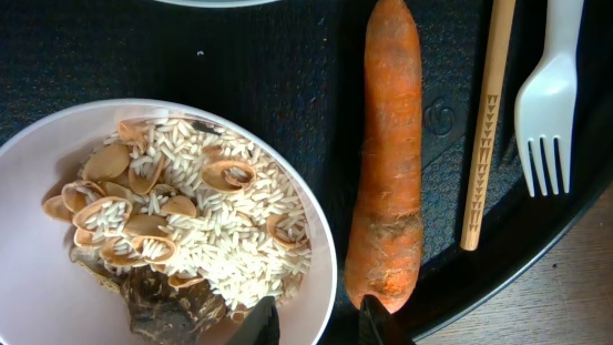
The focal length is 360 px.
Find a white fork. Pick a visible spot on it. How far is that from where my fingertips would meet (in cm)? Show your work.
Where the fingertips would meet: pixel (318, 314), depth: about 9.5 cm
White fork: pixel (544, 114), depth: about 15.0 cm
Forward = object depth - fingertip depth = 15.0 - 9.5 = 5.5 cm
Right of the fingertips: about 9.4 cm
Down from the fingertips: about -6.4 cm
Straight-line distance = sqrt(forward^2 + right^2 + down^2) = sqrt(5.5^2 + 9.4^2 + (-6.4)^2) = 12.6 cm
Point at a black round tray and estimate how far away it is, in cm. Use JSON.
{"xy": [71, 47], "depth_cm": 13.7}
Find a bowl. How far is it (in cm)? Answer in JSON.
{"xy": [57, 318], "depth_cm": 13.6}
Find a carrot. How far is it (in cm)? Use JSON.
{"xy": [384, 256], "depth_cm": 14.1}
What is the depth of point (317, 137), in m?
0.154
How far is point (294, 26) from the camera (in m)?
0.139
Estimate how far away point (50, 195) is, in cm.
12.9
